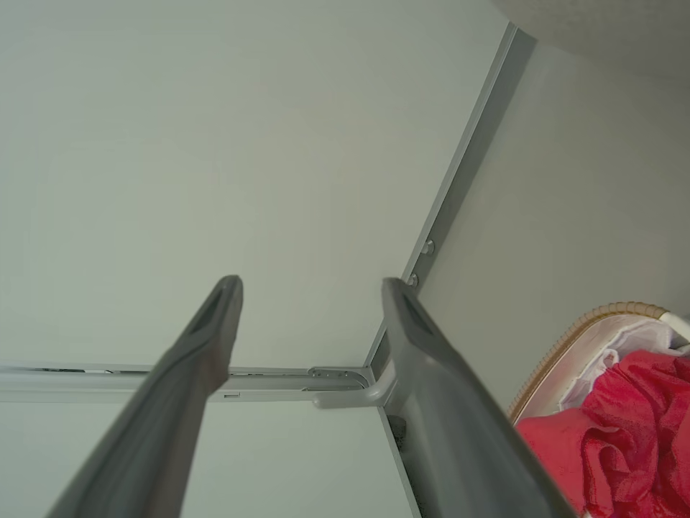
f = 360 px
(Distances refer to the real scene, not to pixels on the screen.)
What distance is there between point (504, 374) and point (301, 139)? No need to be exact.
About 559 millimetres

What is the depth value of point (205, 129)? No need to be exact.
About 578 millimetres

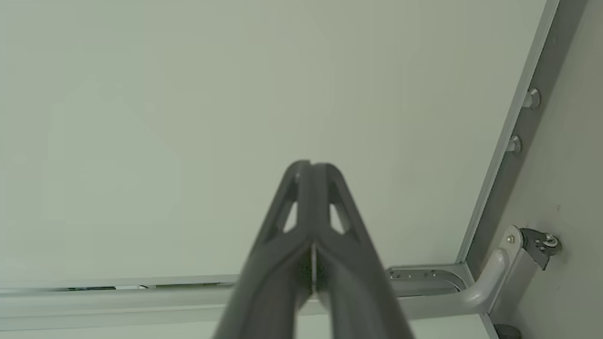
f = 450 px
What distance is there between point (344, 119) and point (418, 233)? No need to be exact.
About 341 millimetres

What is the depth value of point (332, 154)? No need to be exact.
About 793 millimetres

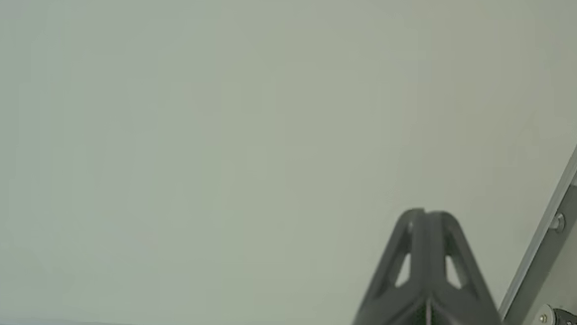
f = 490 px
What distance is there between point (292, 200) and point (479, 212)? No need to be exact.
About 316 millimetres

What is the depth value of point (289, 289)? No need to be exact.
About 869 millimetres

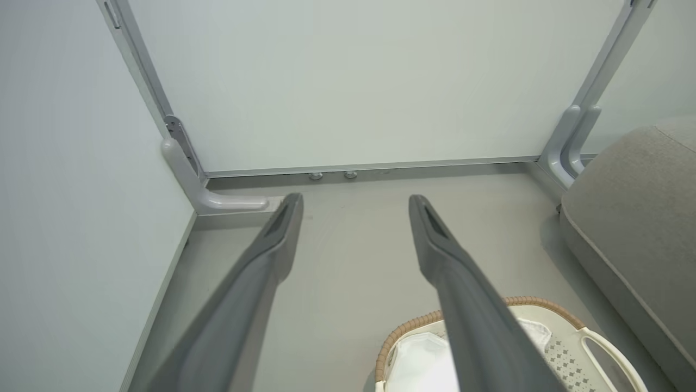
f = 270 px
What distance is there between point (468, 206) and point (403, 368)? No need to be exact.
About 477 millimetres

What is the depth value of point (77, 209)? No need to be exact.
About 288 millimetres

